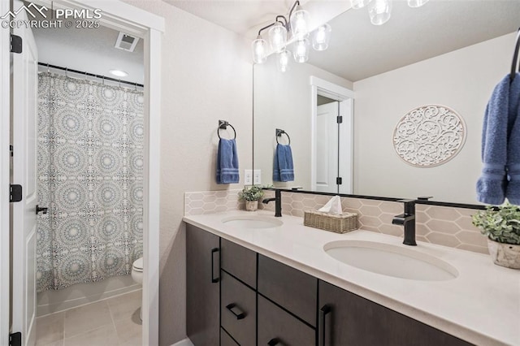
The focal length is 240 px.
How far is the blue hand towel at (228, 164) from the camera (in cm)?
173.3
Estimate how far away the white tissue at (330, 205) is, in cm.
128.8
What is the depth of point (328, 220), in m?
1.229
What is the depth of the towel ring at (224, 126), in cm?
179.4
